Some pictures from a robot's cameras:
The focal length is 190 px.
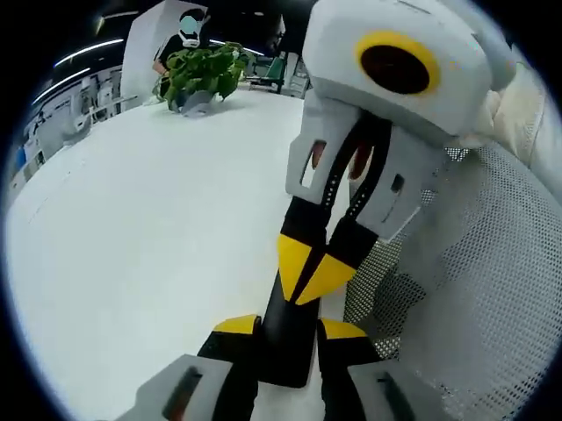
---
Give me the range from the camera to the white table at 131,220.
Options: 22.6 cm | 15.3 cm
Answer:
15.3 cm
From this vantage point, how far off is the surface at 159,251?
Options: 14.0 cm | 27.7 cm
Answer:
14.0 cm
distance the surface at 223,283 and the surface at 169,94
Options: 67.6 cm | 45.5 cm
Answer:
67.6 cm
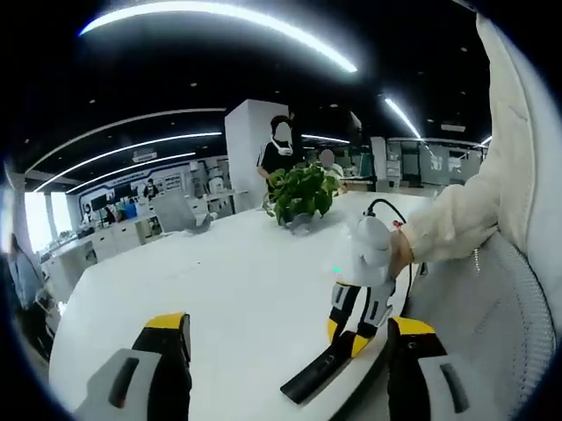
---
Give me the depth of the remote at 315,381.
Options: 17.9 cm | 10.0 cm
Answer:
17.9 cm
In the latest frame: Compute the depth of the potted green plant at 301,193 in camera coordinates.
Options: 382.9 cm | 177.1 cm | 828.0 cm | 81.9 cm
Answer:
81.9 cm
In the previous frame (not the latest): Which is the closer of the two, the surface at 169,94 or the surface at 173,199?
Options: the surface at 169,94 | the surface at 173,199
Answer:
the surface at 173,199
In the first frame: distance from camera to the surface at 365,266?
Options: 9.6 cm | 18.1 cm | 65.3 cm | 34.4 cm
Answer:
18.1 cm
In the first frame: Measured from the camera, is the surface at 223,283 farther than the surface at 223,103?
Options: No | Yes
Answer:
No
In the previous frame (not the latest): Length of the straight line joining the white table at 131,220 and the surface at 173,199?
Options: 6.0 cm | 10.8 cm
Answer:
6.0 cm
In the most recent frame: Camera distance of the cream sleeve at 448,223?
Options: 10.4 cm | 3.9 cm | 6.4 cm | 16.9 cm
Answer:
16.9 cm
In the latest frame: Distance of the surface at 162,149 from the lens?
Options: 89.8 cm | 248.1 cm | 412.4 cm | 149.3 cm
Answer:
412.4 cm
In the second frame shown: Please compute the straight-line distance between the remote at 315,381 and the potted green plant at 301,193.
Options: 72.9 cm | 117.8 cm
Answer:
72.9 cm
